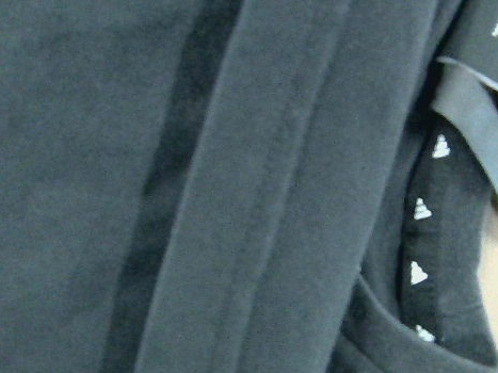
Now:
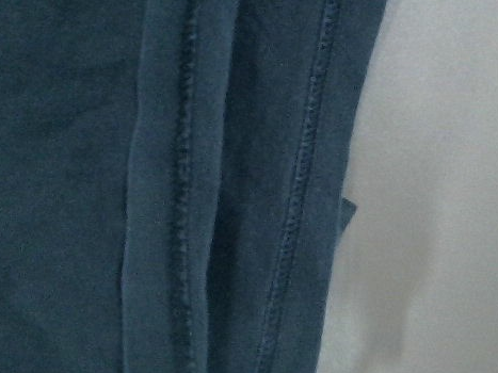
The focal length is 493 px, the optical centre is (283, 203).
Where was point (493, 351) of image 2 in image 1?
out of view
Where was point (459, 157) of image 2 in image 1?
out of view
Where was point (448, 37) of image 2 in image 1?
out of view
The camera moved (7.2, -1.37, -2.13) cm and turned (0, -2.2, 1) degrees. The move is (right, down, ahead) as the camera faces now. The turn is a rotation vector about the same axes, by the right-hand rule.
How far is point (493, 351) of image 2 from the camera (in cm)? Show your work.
In image 1: out of view, so can't triangulate
Depth by eye ≈ 19.2 cm
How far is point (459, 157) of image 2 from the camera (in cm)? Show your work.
In image 1: out of view, so can't triangulate
Depth by eye ≈ 17.8 cm
